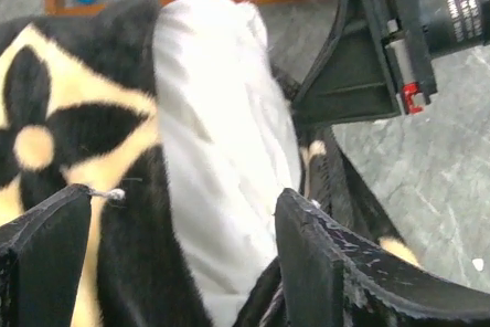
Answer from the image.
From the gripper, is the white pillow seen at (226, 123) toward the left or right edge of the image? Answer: Right.
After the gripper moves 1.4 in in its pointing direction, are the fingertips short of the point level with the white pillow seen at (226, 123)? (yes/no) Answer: Yes.
